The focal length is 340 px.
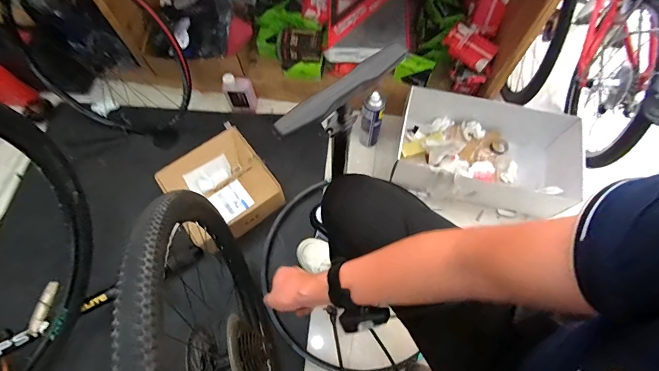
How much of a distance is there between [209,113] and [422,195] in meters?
0.801

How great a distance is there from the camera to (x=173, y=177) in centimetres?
100.8

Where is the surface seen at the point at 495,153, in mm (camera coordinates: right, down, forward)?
(531, -102, 1104)

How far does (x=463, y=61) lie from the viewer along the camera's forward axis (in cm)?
101.5

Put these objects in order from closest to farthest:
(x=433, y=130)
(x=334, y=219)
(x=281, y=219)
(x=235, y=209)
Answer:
(x=334, y=219)
(x=235, y=209)
(x=281, y=219)
(x=433, y=130)

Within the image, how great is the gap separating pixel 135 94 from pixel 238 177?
49.0 cm

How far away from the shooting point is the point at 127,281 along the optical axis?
1.293 ft

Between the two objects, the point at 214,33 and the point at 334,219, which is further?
the point at 214,33

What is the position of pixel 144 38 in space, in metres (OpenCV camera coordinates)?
(-0.582, -0.462, 1.085)

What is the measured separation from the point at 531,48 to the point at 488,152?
322mm

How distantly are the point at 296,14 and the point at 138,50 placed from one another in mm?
524

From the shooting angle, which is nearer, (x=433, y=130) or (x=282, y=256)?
(x=282, y=256)

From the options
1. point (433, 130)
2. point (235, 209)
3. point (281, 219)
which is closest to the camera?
point (235, 209)

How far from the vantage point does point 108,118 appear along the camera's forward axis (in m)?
1.236

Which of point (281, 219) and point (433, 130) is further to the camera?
point (433, 130)

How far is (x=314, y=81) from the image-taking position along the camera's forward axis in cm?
116.8

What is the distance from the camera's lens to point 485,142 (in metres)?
1.157

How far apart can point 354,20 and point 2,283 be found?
1.335 meters

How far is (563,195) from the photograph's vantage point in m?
0.925

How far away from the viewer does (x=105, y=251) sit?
3.408 ft

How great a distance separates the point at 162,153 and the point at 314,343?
2.767ft

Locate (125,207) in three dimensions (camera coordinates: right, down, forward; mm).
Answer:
(-670, 71, 1132)

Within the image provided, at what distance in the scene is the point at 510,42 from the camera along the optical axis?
1.050 m
